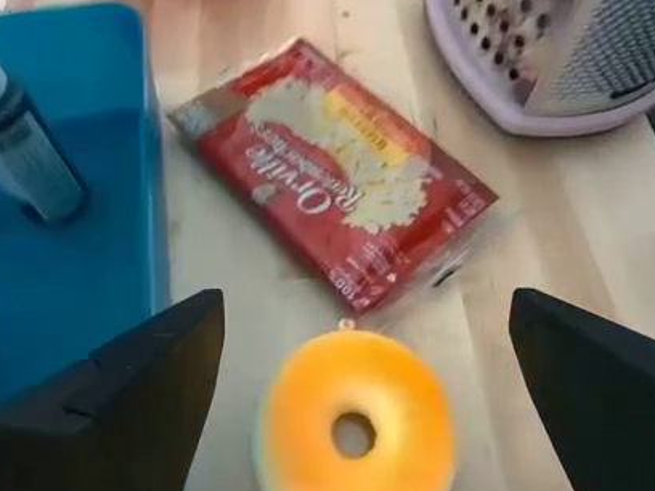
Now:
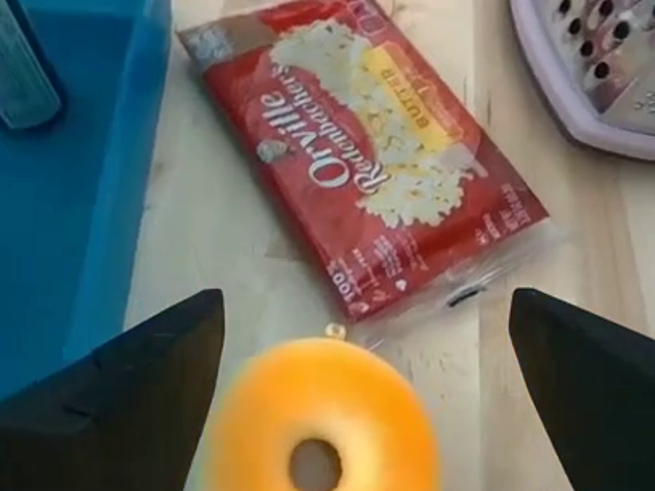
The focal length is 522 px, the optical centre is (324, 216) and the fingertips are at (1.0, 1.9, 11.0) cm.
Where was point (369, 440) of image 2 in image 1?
[394, 407]
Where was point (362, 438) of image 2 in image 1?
[388, 407]
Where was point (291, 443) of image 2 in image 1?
[331, 418]
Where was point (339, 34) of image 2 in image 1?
[298, 87]
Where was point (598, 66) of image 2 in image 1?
[510, 71]
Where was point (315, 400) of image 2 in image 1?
[345, 381]
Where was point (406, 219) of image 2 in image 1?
[384, 224]
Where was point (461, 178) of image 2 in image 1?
[422, 183]
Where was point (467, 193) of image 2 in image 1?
[429, 194]
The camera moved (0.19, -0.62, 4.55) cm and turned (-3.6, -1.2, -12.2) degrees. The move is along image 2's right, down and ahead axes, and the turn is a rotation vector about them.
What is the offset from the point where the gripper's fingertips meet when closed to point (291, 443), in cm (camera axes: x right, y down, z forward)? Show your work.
Same point in image 1: (331, 418)
Lens distortion: small
Without the rotation = (331, 418) rotated by (3.6, 1.2, 12.2) degrees = (303, 379)
Disparity in y = 379 - 443 = -64 px
Pixels from centre = 379 - 216 = 163 px
Depth = (focal length * move down - pixels from centre * move ahead) / disparity = (522 * (-0.62) - 163 * 4.55) / (-64) = (-323.64 - 741.65) / (-64) = -1065.29 / (-64) = 16.6 cm
Right of the camera = (x - centre x) * depth / focal length = (291 - 324) * 16.6 / 522 = -1.0 cm
Down from the camera = (y - centre y) * depth / focal length = (443 - 216) * 16.6 / 522 = 7.2 cm
From the fingertips = (right, down, depth) - fingertips = (-1.0, 7.2, 16.6) - (1.0, 1.9, 11.0) = (-2.0, 5.3, 5.6) cm
Would the fingertips close on that exact spot? no
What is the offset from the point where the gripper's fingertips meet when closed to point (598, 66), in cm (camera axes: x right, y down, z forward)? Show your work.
Same point in image 1: (510, 71)
Lens distortion: small
Without the rotation = (510, 71) rotated by (3.6, 1.2, 12.2) degrees = (556, 79)
Disparity in x = 556 - 598 = -42 px
Pixels from centre = 556 - 324 = 232 px
Depth = (focal length * move right - pixels from centre * move ahead) / disparity = (522 * 0.19 - 232 * 4.55) / (-42) = (99.18 - 1055.6) / (-42) = -956.42 / (-42) = 22.8 cm
Right of the camera = (x - centre x) * depth / focal length = (598 - 324) * 22.8 / 522 = 12.0 cm
Down from the camera = (y - centre y) * depth / focal length = (66 - 216) * 22.8 / 522 = -6.6 cm
From the fingertips = (right, down, depth) - fingertips = (12.0, -6.6, 22.8) - (1.0, 1.9, 11.0) = (11.0, -8.5, 11.8) cm
Would the fingertips close on that exact spot? no
